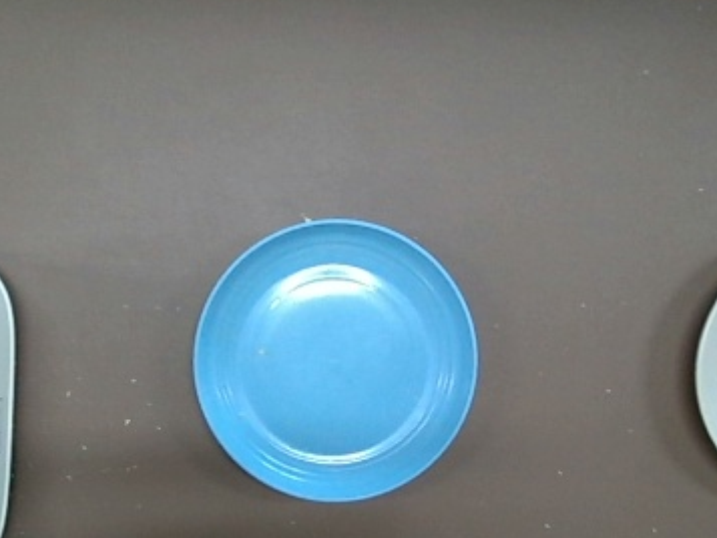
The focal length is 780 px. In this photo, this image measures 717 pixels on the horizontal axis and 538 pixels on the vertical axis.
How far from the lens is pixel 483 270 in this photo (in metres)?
0.58

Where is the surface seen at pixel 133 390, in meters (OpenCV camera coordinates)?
(-0.163, 0.088, 0.546)

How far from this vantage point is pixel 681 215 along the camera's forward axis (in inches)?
23.85

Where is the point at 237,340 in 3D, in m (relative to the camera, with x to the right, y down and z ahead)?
(-0.087, 0.051, 0.548)

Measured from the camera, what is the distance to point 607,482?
593mm

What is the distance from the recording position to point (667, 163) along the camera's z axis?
606 millimetres

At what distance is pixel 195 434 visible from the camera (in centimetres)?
55.1

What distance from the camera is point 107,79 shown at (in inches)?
21.71

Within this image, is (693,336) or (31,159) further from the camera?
(693,336)

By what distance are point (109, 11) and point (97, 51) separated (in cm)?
3.0

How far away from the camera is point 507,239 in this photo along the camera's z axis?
0.59 metres

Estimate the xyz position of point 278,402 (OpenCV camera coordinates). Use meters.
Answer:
(-0.058, 0.097, 0.554)

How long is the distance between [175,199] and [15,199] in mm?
114

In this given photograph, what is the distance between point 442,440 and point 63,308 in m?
0.29

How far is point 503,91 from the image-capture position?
0.59 m

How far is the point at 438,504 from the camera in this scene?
575 millimetres

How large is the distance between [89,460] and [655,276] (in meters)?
0.44

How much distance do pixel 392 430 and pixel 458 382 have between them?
0.194 feet

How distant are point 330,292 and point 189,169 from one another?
134mm

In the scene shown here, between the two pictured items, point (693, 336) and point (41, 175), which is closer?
point (41, 175)

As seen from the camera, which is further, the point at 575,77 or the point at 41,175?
the point at 575,77
